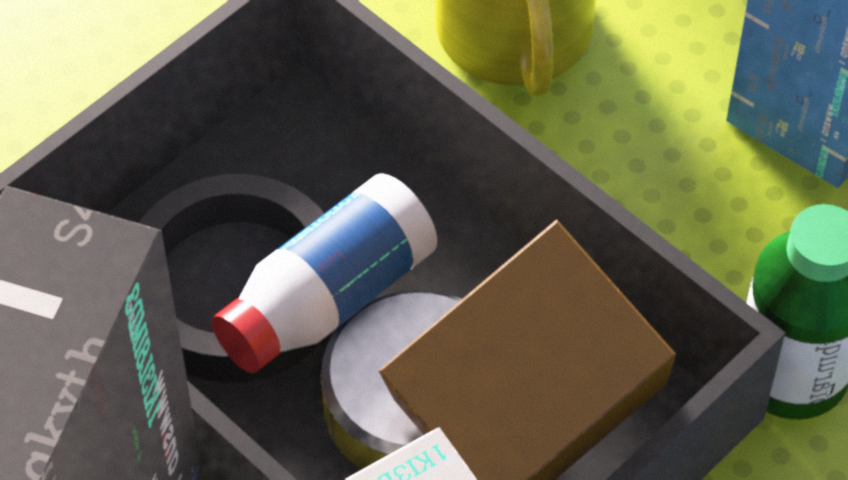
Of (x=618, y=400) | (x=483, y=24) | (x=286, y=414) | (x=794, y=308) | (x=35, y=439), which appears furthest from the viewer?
(x=483, y=24)

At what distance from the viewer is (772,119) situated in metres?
1.122

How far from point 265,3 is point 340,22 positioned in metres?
0.036

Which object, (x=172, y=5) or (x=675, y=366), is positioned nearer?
(x=675, y=366)

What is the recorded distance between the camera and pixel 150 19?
3.886 feet

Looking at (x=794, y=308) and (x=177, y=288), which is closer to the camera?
(x=794, y=308)

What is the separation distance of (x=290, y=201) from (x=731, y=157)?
0.709 ft

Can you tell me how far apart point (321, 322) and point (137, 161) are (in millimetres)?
146

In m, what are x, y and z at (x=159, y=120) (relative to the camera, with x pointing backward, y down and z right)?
(-1.101, -0.056, -0.123)

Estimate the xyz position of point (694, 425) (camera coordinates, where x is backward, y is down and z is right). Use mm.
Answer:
(-979, 77, 112)

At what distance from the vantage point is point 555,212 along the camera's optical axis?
41.97 inches

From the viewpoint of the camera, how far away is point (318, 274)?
1.019 metres

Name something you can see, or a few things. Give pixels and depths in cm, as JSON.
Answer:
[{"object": "box", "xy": [531, 364], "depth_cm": 92.6}]

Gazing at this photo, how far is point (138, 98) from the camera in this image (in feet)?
3.528

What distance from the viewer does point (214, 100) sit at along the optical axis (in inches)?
44.39

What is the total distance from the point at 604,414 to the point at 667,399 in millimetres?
145

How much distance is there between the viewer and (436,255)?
3.620 ft

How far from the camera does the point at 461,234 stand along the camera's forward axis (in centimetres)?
111.0
